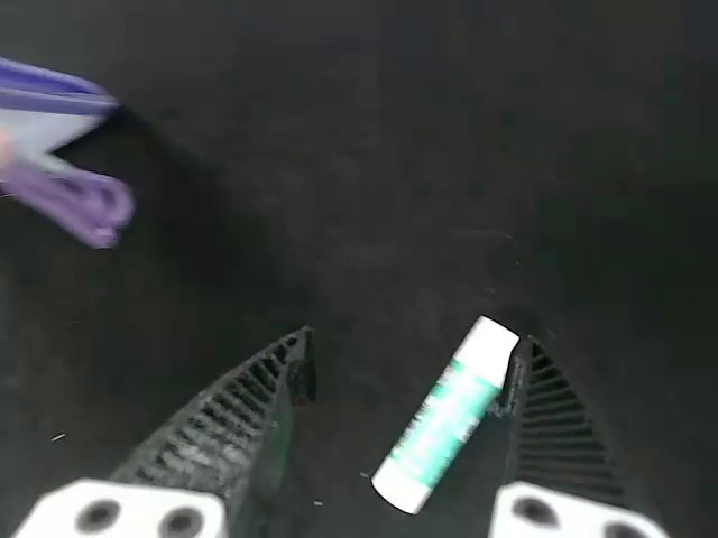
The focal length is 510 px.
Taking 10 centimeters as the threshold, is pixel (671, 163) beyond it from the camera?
Yes.
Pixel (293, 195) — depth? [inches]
~10 inches.
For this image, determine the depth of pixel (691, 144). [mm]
~199 millimeters.
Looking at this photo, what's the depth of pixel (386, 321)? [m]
~0.23 meters.
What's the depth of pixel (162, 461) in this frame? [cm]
~9 centimeters.
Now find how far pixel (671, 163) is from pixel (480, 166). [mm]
~73 millimeters.
